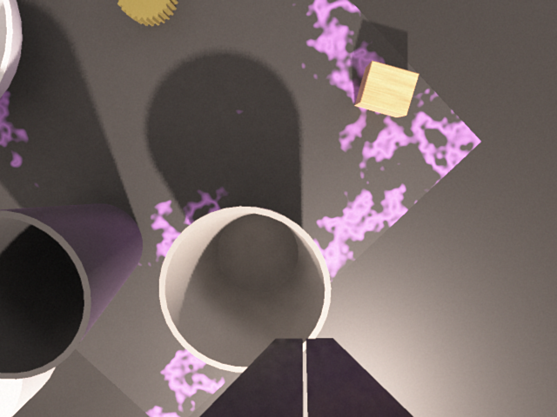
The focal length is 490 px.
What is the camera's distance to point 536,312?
33.3 centimetres

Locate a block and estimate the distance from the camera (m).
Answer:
[386,89], 0.288 m

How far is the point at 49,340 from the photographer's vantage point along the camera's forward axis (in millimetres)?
257

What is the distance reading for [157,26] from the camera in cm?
31.6

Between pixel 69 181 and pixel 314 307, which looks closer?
pixel 314 307

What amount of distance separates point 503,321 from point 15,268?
312 mm

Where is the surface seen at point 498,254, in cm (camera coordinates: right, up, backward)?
(14.9, -3.1, -32.8)

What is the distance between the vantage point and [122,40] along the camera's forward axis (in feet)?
1.042

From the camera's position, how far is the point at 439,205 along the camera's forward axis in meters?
0.325

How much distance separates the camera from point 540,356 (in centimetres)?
33.7

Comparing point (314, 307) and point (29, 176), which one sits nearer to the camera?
point (314, 307)

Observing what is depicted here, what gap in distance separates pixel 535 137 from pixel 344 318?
6.87 inches

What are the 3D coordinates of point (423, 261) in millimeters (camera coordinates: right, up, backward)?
(98, -36, -331)

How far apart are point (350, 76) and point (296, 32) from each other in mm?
44

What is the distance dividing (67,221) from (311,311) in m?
0.132

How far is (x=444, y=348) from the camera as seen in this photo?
0.339 m

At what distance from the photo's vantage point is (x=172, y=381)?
34.9 cm

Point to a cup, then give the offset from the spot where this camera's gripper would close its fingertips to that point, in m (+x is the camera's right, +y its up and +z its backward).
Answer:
(243, 286), offset (-0.031, -0.014, -0.194)
